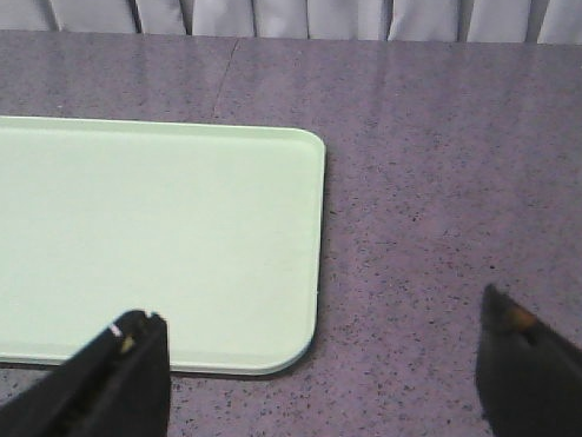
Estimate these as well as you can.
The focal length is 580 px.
For the spot at (25, 204) versus the spot at (202, 401), closer to the camera is the spot at (202, 401).
For the spot at (205, 271) versus the spot at (263, 144), closer to the camera is the spot at (205, 271).
The distance from the spot at (263, 144) to the spot at (47, 232) is twenty centimetres.
The spot at (377, 240) lies at roughly forty-three centimetres from the camera.
Measured point to point, the spot at (202, 401) and the spot at (205, 271) are ten centimetres apart.
By my estimate, the spot at (47, 232) is forty-four centimetres from the camera.
